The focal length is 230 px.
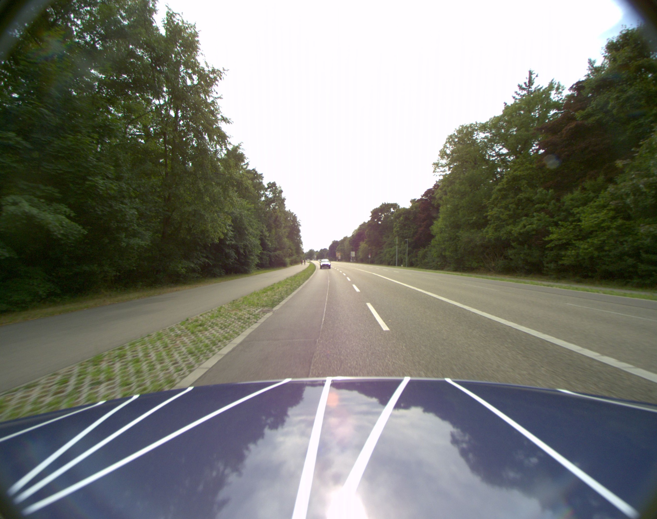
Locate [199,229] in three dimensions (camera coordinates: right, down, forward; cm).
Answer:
(-802, -197, 1424)

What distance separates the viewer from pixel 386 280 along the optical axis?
643 inches

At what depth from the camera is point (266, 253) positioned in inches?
1418

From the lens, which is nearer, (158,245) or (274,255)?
(158,245)

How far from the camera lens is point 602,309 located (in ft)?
22.0

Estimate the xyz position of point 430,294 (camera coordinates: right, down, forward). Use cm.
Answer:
(429, 137, 983)

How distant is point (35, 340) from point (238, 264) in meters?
18.7

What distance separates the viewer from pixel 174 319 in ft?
21.7

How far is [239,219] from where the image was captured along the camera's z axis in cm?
2178

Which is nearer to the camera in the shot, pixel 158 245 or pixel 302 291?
pixel 302 291

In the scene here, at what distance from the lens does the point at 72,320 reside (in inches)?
254

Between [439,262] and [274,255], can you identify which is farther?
[274,255]

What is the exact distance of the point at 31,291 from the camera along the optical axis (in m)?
7.14

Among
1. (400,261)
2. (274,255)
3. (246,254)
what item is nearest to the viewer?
(246,254)

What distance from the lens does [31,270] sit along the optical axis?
8.00 m

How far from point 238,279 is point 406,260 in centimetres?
3522

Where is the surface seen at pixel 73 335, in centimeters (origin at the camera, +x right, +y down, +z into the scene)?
(-579, 166, 521)

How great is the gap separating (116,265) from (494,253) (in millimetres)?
28829

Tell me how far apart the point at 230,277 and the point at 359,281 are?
11.6 meters

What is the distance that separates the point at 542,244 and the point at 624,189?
5070mm

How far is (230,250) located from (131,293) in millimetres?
9687

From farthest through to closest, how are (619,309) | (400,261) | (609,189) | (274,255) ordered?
(400,261) > (274,255) > (609,189) > (619,309)

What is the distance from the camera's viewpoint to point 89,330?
5.54 meters
